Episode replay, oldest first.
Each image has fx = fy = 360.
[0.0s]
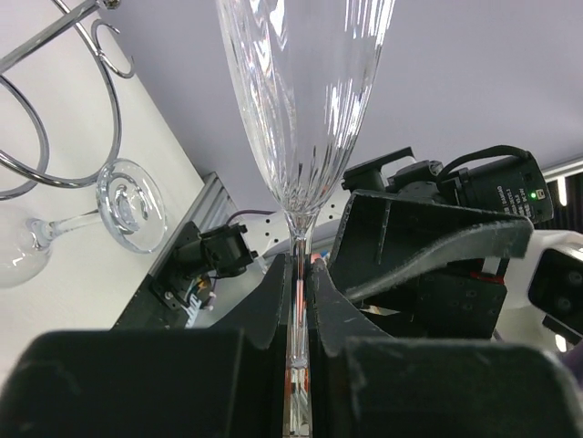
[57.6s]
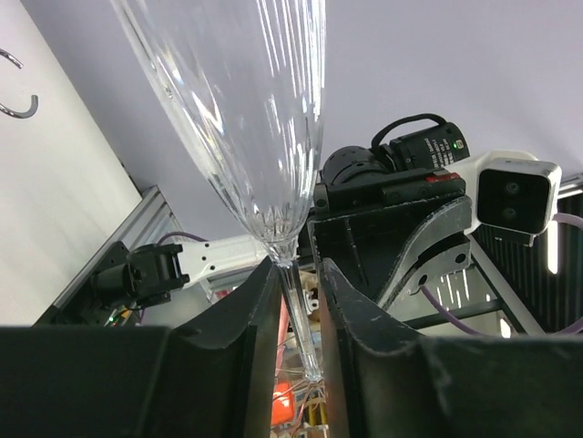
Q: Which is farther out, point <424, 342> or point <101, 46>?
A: point <101, 46>
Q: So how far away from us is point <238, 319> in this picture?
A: 8.3 cm
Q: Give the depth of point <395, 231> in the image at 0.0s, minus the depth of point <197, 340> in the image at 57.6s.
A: 13.4 cm
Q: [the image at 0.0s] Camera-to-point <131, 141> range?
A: 64.3 cm
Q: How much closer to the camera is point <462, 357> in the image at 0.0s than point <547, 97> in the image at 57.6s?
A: 67.6 cm
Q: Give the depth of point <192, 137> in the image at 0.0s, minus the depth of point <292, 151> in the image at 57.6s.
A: 75.1 cm
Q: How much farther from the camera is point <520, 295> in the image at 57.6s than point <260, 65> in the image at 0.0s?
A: 386.3 cm
